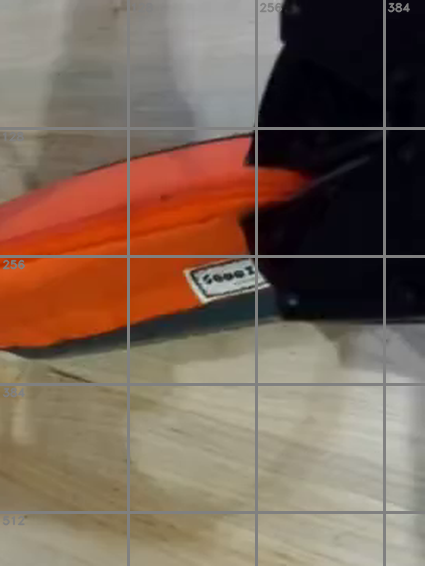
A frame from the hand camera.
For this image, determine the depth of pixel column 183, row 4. 32.4cm
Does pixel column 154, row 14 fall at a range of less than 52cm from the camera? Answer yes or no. yes
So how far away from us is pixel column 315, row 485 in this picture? 24.8cm
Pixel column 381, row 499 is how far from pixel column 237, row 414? 7.4cm
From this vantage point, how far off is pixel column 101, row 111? 33.6cm
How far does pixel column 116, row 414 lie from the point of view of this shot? 29.7cm
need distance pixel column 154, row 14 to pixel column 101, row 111 5.9cm
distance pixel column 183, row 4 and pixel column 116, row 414 22.4cm
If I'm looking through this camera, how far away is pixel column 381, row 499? 23.6cm
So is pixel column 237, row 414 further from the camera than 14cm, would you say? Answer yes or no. yes
